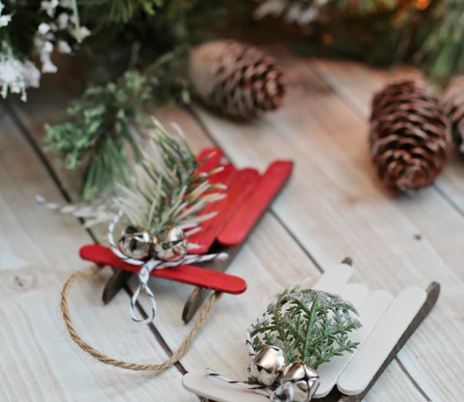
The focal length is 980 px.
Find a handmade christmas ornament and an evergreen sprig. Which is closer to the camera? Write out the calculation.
Handmade christmas ornament: pixel (176, 228), depth ≈ 37.5 cm
Evergreen sprig: pixel (102, 131), depth ≈ 42.7 cm
Compare the depths: 37.5 < 42.7
Answer: handmade christmas ornament
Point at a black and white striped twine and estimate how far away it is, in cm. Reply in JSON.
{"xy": [150, 267], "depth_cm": 37.4}
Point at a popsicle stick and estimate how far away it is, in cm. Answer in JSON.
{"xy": [169, 273], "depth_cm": 37.4}
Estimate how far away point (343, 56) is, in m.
0.524
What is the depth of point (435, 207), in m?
0.428
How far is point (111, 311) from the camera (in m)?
0.377
